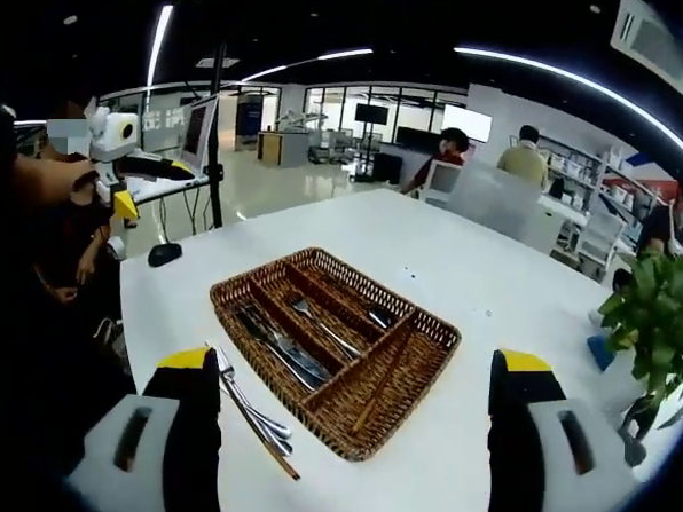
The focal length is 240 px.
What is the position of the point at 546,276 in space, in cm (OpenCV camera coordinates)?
(68.9, 8.0, 59.9)

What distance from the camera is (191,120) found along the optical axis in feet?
2.091

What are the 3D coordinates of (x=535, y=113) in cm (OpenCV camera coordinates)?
(375.5, -272.9, 291.2)

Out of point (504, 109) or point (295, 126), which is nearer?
point (504, 109)

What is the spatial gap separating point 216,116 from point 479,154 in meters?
4.912

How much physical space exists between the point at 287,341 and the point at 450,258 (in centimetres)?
51.1

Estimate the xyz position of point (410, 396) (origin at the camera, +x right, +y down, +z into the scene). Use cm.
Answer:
(9.4, 19.9, 28.7)

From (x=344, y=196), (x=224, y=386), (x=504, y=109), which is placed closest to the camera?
(x=224, y=386)

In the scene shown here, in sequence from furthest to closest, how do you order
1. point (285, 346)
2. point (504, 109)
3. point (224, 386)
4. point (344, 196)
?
point (504, 109), point (344, 196), point (285, 346), point (224, 386)

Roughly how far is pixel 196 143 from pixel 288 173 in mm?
4174

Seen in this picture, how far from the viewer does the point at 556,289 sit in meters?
0.540

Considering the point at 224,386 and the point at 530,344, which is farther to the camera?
the point at 530,344

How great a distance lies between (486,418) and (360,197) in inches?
36.40

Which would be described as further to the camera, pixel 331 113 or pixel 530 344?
pixel 331 113

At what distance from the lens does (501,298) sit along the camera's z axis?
499 mm

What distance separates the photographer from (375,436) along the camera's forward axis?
9.25 inches

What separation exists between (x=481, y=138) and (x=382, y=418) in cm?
314.5

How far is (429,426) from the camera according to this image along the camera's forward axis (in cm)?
25.1

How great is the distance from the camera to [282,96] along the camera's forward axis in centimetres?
543.4

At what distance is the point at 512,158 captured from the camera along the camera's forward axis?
1614mm

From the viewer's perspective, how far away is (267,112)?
548.9 centimetres

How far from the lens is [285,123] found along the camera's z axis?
5.012m

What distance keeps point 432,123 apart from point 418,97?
2.445 ft
